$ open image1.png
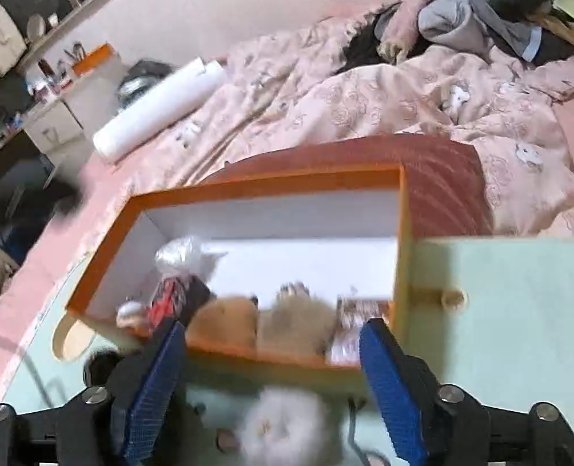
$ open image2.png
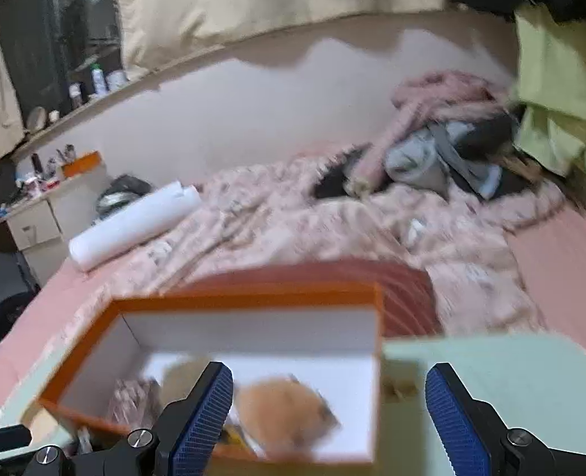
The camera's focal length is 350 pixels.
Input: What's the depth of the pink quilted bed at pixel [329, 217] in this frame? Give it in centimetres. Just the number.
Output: 57.2
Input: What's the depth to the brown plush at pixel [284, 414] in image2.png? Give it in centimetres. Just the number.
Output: 18.5
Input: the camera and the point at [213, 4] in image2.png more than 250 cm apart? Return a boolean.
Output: false
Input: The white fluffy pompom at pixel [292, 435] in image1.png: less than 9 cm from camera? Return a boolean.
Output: false
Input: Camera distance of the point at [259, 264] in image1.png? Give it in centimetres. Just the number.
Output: 27.6
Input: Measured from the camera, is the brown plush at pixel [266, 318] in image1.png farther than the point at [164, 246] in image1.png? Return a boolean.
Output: false
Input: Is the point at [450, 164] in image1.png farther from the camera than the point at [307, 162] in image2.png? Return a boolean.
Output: false
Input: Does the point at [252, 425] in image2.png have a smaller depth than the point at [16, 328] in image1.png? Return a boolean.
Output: true
